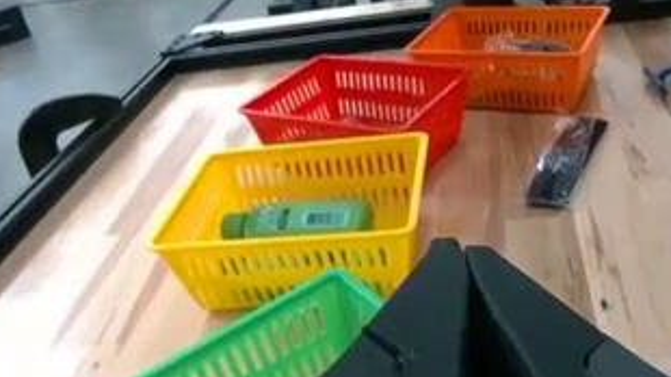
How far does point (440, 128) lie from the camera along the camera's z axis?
0.612 meters

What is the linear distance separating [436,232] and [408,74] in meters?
0.203

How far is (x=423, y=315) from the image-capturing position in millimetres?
79

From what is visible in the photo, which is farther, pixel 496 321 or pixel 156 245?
pixel 156 245

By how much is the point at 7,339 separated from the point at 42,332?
2.5 centimetres

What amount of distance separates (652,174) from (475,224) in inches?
5.90

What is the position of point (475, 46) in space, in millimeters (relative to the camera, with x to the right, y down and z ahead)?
(161, -162, 787)

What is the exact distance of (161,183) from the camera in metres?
0.702

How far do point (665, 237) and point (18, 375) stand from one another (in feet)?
1.467

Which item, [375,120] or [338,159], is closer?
[338,159]

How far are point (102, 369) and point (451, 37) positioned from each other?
49.9 centimetres

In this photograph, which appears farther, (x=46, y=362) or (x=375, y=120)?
(x=375, y=120)

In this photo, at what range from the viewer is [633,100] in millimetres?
649

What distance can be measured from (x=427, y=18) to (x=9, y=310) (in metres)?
0.643

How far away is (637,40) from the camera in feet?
2.558

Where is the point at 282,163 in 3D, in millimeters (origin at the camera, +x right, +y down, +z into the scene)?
(-40, -20, 562)

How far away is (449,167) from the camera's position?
615 millimetres

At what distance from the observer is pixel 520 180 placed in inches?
22.31

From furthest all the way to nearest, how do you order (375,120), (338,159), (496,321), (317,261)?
(375,120)
(338,159)
(317,261)
(496,321)

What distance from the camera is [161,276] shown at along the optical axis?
557 millimetres

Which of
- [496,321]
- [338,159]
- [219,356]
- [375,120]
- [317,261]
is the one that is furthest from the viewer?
[375,120]

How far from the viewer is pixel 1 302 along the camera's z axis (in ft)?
1.887

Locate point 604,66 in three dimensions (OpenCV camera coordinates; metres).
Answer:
(0.294, -0.133, 0.736)
